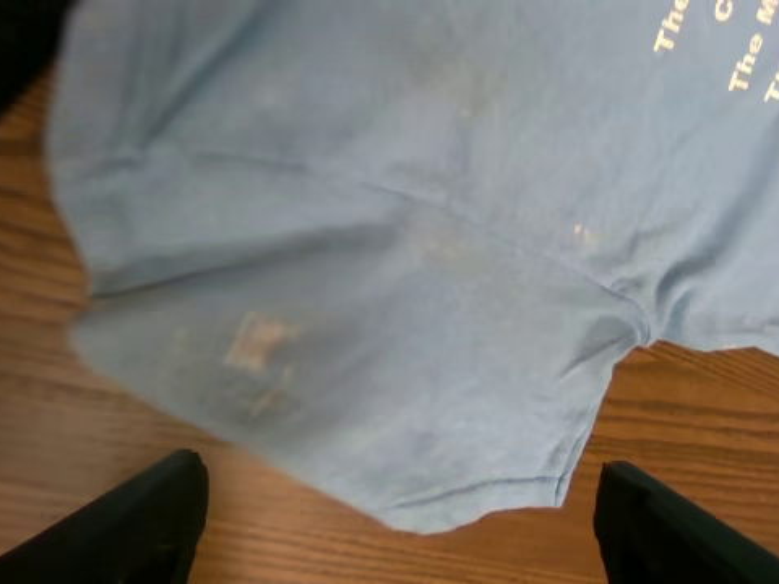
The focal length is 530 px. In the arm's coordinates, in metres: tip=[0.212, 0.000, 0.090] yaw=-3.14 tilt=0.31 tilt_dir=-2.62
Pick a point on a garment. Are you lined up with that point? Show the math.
Garment: at (413, 200)
Where the gripper would land: (326, 303)
Error right in the image ≈ 0.032 m
Error up in the image ≈ 0.036 m
Image right, in the arm's axes = (cos(yaw), sin(yaw)) = (cos(-3.14), sin(-3.14)) = (-1.000, -0.002)
Image up, in the arm's axes = (-sin(yaw), cos(yaw)) = (0.002, -1.000)
Move = error right * image right + error up * image up = 0.032 * (-1.000, -0.002) + 0.036 * (0.002, -1.000) = (-0.032, -0.036) m
New position = tip + move = (0.212, 0.000) + (-0.032, -0.036) = (0.180, -0.036) m
Length of the move = sqrt((-0.032)^2 + (-0.036)^2) = 0.048 m
Lined up (within 0.02 m)? 0.048 >= 0.02, so no
